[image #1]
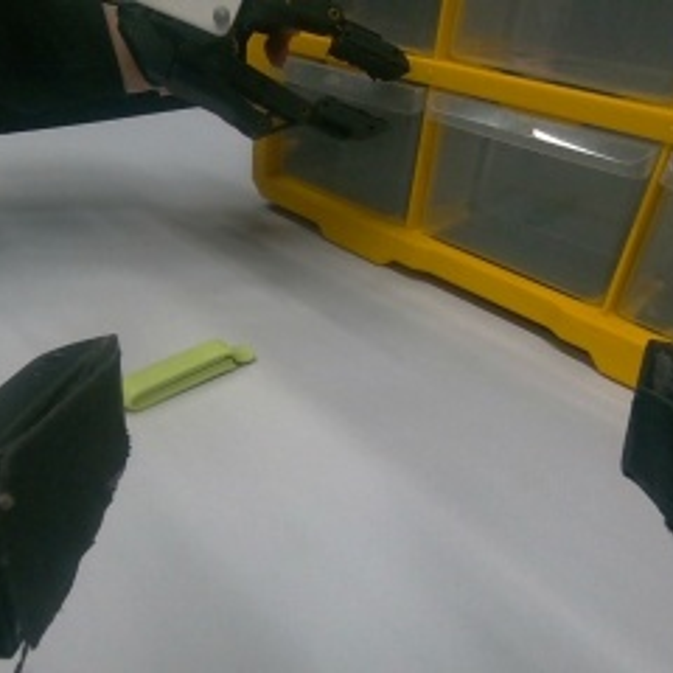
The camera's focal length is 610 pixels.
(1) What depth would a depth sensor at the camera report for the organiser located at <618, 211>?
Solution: Its depth is about 0.274 meters.
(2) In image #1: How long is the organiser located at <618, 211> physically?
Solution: About 0.107 meters, I think.
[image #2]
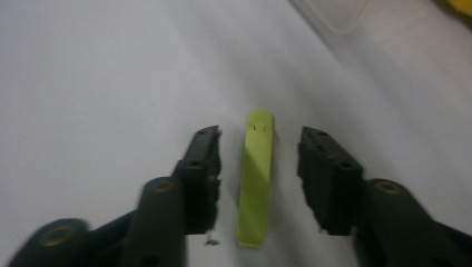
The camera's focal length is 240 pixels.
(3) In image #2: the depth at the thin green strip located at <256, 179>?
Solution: Roughly 0.116 meters.
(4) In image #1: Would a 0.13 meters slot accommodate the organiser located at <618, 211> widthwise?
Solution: Yep
